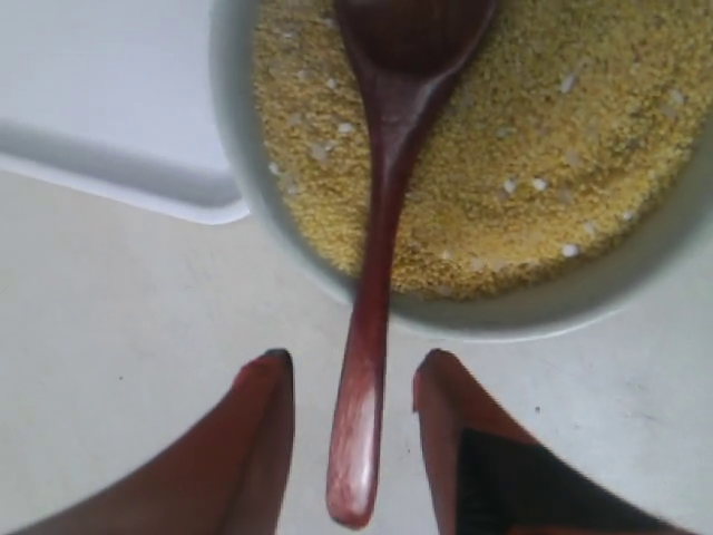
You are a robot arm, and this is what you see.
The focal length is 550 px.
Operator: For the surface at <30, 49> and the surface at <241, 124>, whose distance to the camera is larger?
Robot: the surface at <30, 49>
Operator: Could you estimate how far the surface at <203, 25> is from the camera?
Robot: 0.197 m
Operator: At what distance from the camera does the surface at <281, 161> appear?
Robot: 0.144 m
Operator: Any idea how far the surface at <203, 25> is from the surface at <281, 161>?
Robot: 0.085 m
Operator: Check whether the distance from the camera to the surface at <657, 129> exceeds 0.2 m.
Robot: no
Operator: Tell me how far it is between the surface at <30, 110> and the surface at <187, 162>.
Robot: 0.075 m
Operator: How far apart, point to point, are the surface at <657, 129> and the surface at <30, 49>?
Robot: 0.226 m
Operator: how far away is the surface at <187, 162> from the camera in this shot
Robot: 0.213 m
